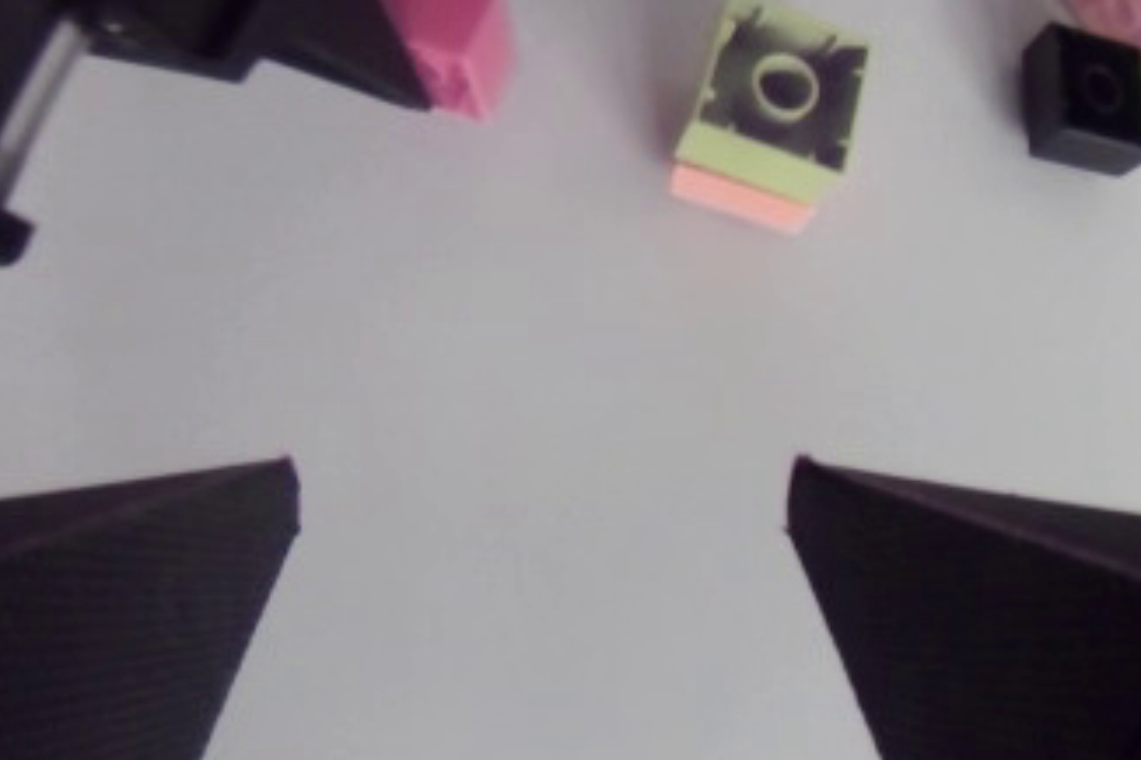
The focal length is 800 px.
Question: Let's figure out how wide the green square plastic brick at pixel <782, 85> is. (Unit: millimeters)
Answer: around 30 mm

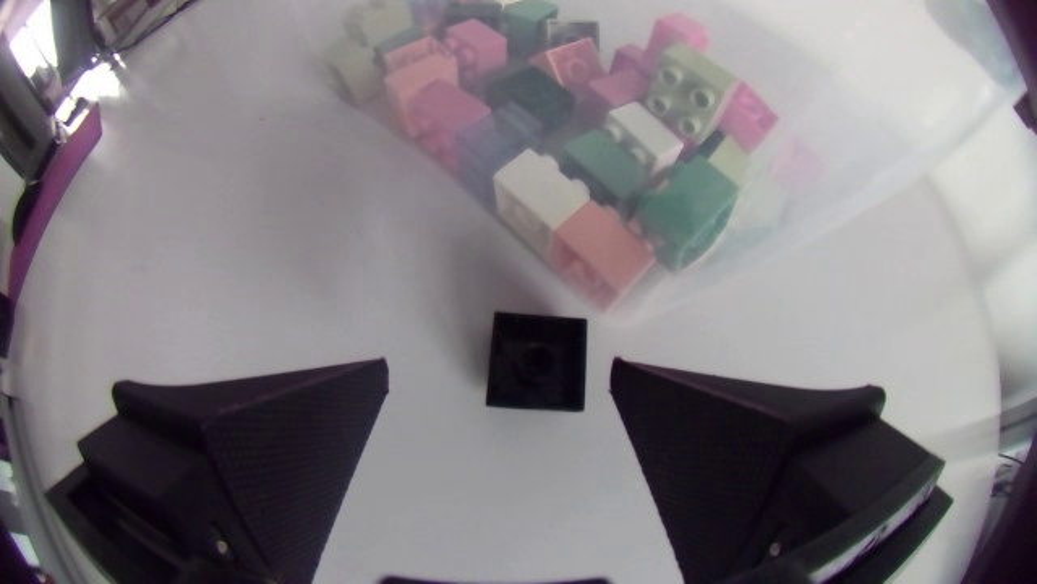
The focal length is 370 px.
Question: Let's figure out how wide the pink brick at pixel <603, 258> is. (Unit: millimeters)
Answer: around 32 mm

